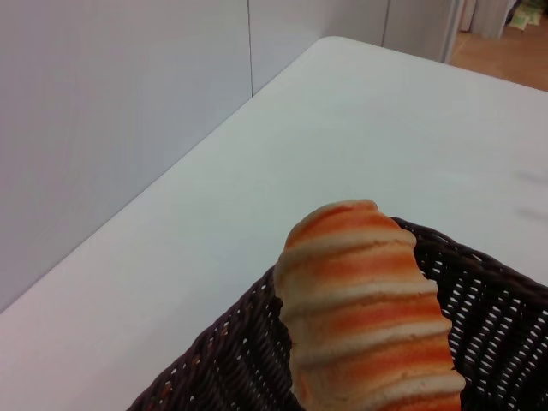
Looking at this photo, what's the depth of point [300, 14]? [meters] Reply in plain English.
I'd estimate 0.638 m.
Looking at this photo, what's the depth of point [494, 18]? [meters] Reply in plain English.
I'd estimate 2.225 m.
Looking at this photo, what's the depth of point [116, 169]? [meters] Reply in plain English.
I'd estimate 0.466 m.
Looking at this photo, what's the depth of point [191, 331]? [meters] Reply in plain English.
I'd estimate 0.397 m.
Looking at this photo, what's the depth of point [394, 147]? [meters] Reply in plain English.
I'd estimate 0.547 m.
